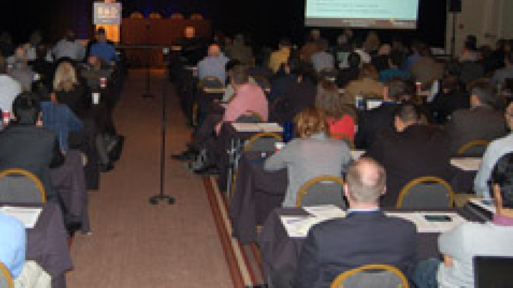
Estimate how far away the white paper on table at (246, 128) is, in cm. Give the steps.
Opposite edges: (232, 126), (263, 126)
Actual size ≈ 30.0 cm
Size in the image = 263 − 232 = 31 px
Focal length ≈ 720 px
Depth = focal length × actual size ÷ size in the image = 720 × 30.0 ÷ 31 = 696.8 cm
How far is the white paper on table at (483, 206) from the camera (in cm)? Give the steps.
Opposite edges: (469, 198), (495, 210)
Actual size ≈ 17.8 cm
Size in the image = √((495 − 469)² + (210 − 198)²) = 29 px
Depth = focal length × actual size ÷ size in the image = 720 × 17.8 ÷ 29 = 441.9 cm
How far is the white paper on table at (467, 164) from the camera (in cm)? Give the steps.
Opposite edges: (450, 162), (480, 162)
Actual size ≈ 25.1 cm
Size in the image = 480 − 450 = 30 px
Depth = focal length × actual size ÷ size in the image = 720 × 25.1 ÷ 30 = 602.4 cm
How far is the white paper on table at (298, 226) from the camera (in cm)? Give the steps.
Opposite edges: (280, 221), (323, 220)
Actual size ≈ 24.8 cm
Size in the image = √((323 − 280)² + (221 − 220)²) = 43 px
Depth = focal length × actual size ÷ size in the image = 720 × 24.8 ÷ 43 = 415.3 cm
